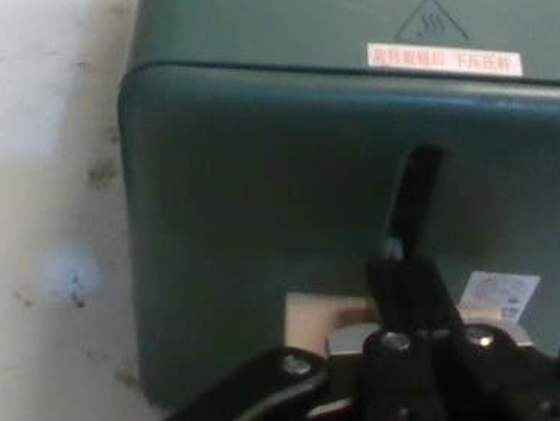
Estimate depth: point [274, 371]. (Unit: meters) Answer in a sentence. From the viewpoint of this photo, point [274, 371] is 0.137 m away.
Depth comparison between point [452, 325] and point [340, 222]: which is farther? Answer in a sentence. When point [452, 325] and point [340, 222] are compared by camera distance, the farther is point [340, 222].
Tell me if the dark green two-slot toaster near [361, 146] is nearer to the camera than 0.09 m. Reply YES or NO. NO
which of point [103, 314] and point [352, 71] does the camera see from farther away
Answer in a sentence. Comparing how far point [103, 314] and point [352, 71] are from the camera, the farther is point [103, 314].
